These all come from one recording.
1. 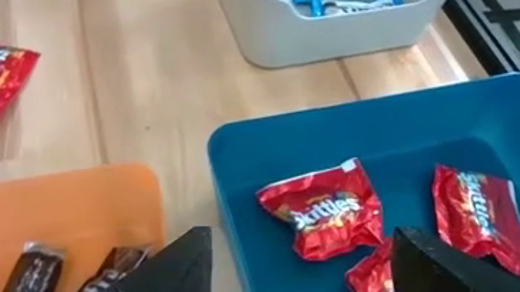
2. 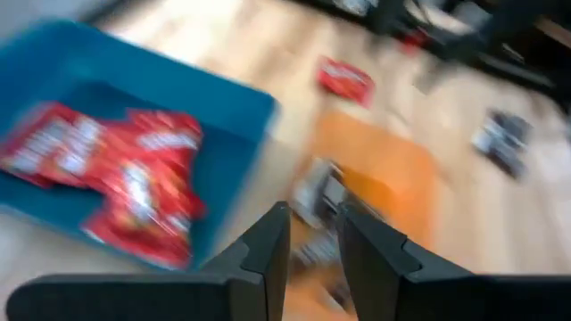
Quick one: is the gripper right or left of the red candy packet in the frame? Right
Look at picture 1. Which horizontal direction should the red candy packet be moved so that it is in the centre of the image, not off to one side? Left
